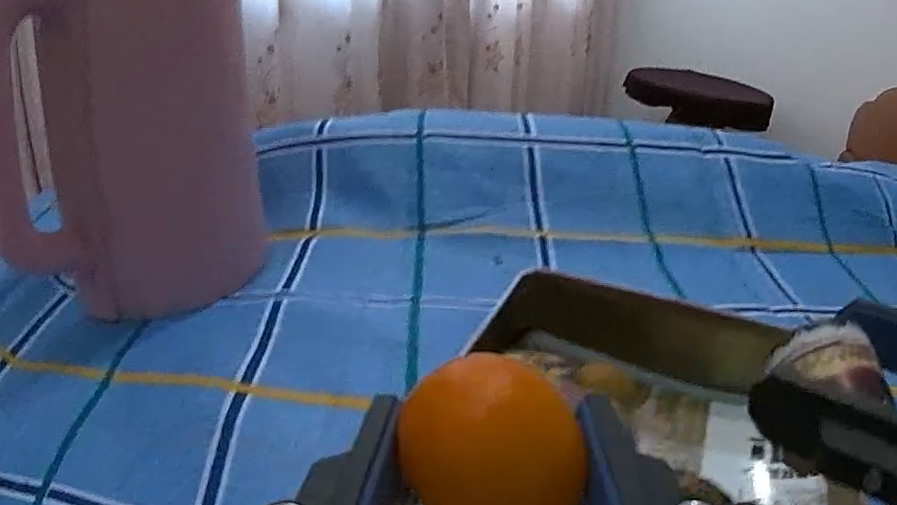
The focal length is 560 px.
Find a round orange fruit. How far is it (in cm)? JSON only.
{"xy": [493, 455], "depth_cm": 9.6}
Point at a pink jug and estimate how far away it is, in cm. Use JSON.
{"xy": [136, 8], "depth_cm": 20.9}
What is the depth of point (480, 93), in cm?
165.8
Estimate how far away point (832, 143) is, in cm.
215.0
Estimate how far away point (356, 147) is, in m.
0.392
